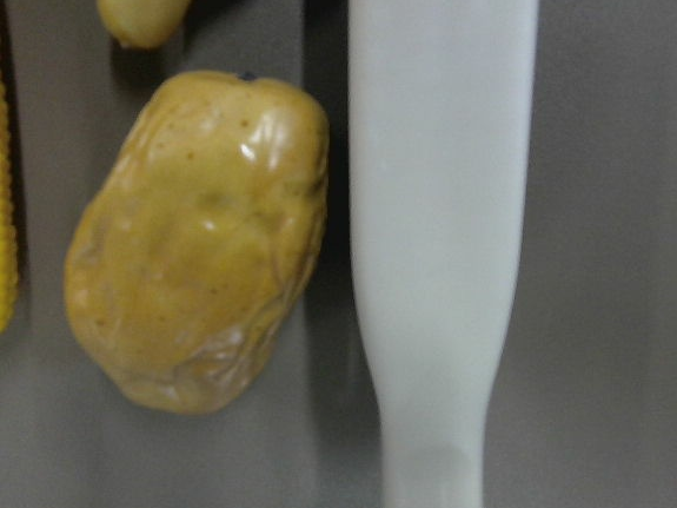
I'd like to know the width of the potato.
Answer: Approx. 5.2 cm
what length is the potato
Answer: Approx. 8.7 cm
